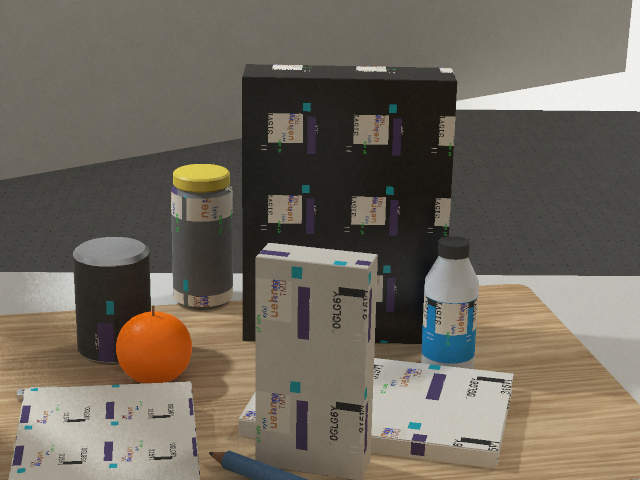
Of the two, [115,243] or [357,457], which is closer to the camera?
[357,457]

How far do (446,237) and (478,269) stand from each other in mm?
2679

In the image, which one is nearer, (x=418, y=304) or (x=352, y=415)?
(x=352, y=415)

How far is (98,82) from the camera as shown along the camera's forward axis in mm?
4785

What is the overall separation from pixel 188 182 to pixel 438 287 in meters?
0.298

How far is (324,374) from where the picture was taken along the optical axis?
1045mm

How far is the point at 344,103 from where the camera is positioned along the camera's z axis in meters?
1.242

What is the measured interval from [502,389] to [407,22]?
4.542m

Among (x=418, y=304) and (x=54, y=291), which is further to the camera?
(x=54, y=291)

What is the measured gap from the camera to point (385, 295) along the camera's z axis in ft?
4.298

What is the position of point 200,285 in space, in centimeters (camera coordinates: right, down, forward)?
(-12.8, 4.9, 138.7)

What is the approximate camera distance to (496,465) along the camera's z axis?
1091 mm

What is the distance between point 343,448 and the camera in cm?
106.3

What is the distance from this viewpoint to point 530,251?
4.056 meters

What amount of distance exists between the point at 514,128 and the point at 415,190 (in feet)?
14.049

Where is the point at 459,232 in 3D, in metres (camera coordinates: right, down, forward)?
(0.455, -0.024, 4.213)

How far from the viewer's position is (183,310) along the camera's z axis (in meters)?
1.401

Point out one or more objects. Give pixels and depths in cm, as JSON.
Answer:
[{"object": "box", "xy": [315, 359], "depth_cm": 104.2}, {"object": "jar", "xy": [202, 236], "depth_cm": 136.8}]
